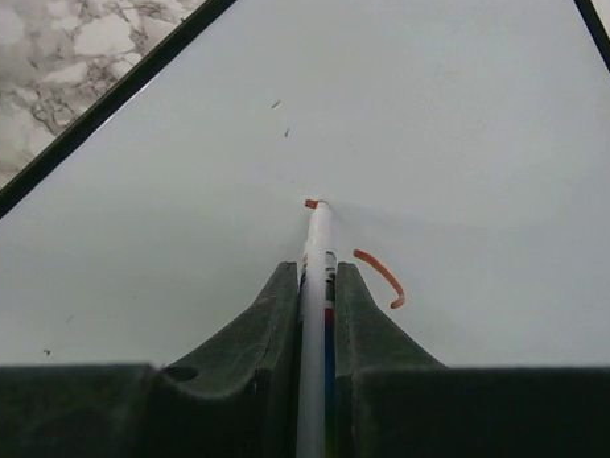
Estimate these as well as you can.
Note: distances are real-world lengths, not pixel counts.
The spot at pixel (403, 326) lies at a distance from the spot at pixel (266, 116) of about 4 in.
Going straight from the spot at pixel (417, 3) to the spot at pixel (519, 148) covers 3 in.
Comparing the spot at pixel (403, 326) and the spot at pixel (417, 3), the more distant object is the spot at pixel (403, 326).
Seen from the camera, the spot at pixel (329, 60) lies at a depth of 7 in.
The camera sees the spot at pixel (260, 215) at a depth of 7 in.
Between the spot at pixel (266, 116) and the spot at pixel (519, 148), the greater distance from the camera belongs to the spot at pixel (519, 148).
